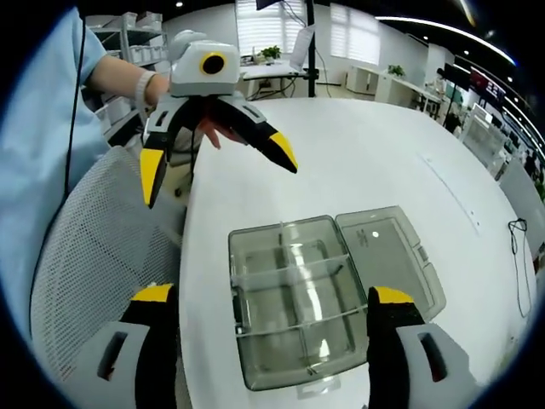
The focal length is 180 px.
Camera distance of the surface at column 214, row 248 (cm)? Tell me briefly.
It's 23.4 centimetres away.
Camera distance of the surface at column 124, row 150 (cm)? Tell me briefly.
It's 18.5 centimetres away.
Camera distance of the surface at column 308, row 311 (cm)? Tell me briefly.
It's 17.5 centimetres away.
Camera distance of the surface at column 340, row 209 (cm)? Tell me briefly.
It's 26.7 centimetres away.
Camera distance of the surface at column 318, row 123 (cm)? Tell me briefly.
It's 47.1 centimetres away.
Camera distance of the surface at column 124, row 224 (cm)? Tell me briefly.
It's 17.7 centimetres away.
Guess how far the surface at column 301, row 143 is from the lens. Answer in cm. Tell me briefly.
That's 39.6 centimetres.
